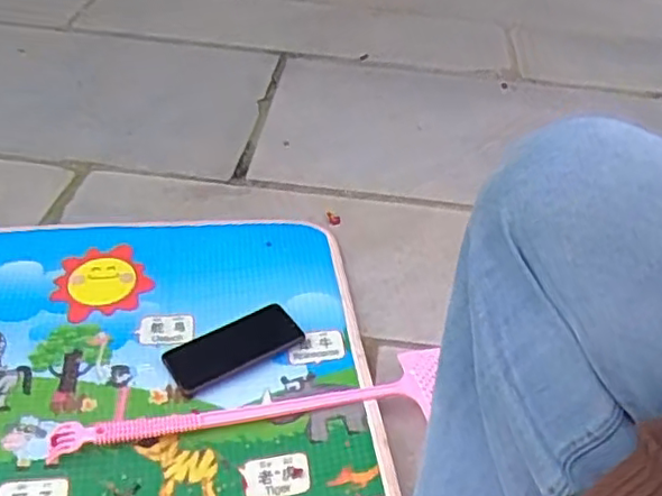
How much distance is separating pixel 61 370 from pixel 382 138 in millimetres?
797

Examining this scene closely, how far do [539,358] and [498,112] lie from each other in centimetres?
113.7

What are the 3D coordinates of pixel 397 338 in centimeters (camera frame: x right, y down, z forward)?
(8.9, 12.0, 92.8)

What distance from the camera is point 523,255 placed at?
396 mm

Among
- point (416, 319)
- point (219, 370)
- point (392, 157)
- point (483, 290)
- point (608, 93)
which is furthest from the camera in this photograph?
point (608, 93)

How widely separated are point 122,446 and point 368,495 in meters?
0.27

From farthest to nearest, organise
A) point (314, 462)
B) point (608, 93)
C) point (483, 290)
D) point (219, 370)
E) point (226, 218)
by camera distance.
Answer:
point (608, 93)
point (226, 218)
point (219, 370)
point (314, 462)
point (483, 290)

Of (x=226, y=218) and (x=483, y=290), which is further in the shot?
(x=226, y=218)

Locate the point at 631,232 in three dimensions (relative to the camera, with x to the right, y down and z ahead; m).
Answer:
(0.158, -0.008, 0.367)

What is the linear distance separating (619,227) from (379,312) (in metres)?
0.60

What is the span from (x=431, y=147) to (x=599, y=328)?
938 millimetres

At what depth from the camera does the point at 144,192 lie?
1133 millimetres

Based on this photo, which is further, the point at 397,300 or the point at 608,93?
the point at 608,93

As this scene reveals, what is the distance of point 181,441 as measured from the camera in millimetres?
755

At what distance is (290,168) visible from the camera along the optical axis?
1272mm

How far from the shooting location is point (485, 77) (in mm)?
1629

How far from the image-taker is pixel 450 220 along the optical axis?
1.13 meters

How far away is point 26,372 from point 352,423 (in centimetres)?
38.8

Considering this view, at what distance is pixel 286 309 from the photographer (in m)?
0.91

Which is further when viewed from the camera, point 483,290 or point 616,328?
point 483,290

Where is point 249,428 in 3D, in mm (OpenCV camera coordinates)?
(-90, 199, 772)

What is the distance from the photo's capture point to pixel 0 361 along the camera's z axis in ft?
2.72

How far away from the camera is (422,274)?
101.2cm
